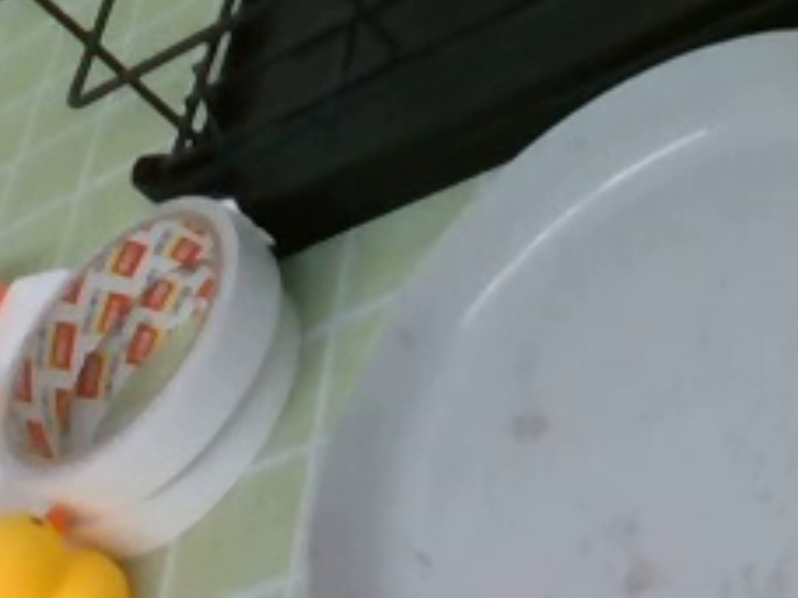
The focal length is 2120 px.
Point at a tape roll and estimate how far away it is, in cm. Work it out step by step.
Pixel: (152, 344)
Opposite edges: (19, 482), (264, 237)
Size in pixels = √((264 − 19)² + (482 − 237)²) = 346 px
Physical size ≈ 9.4 cm
Distance from the camera = focal length × physical size / size in pixels = 2120 × 9.4 / 346 = 57.6 cm
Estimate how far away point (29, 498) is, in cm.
58.1
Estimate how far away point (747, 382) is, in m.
0.477
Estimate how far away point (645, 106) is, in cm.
54.5
